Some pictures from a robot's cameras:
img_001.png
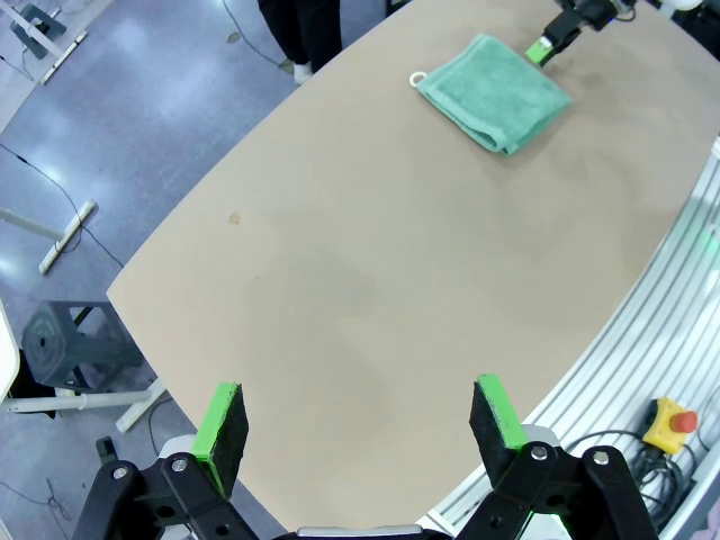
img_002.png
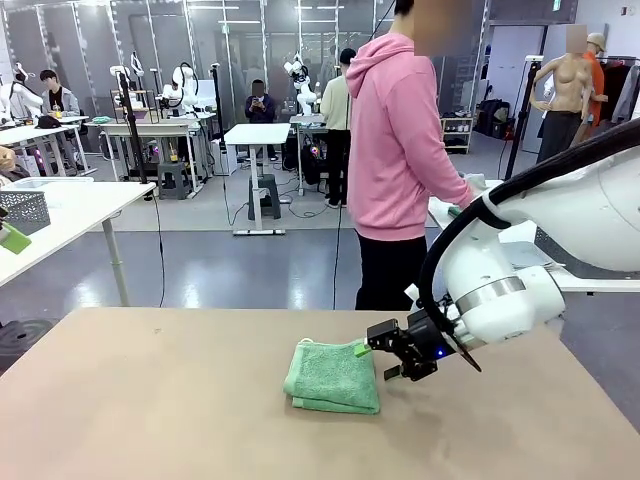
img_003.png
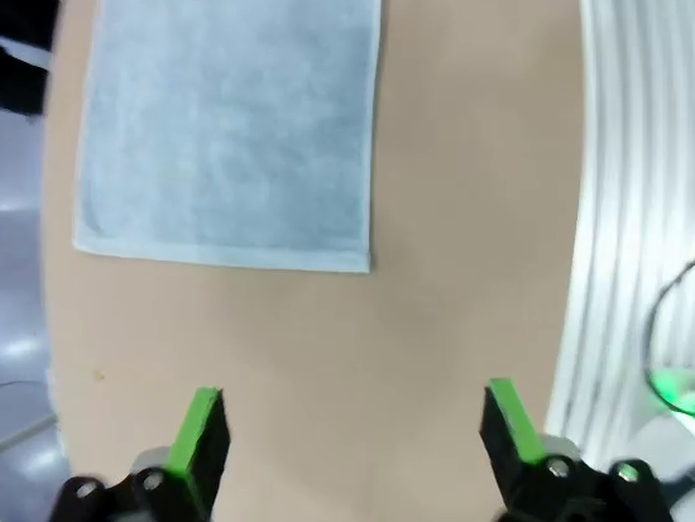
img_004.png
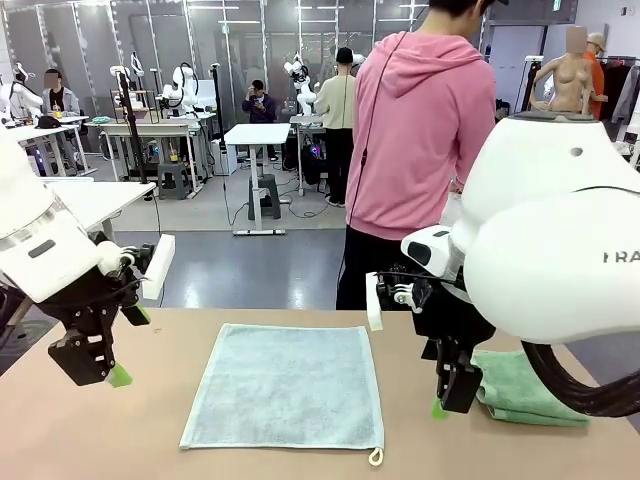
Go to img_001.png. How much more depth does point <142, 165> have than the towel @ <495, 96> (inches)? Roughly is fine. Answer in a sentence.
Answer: I'd say 46 inches.
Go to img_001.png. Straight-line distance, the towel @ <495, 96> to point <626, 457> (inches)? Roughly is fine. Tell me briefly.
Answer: Around 26 inches.
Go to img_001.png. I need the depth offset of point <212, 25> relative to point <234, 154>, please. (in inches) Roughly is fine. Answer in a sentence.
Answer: That's about 49 inches.
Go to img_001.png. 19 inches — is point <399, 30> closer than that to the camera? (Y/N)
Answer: N
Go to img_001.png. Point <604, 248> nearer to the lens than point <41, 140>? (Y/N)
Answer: Y
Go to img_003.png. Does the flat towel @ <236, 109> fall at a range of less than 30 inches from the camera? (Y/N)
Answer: Y
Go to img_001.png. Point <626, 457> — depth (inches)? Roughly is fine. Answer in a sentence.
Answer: That's 22 inches.
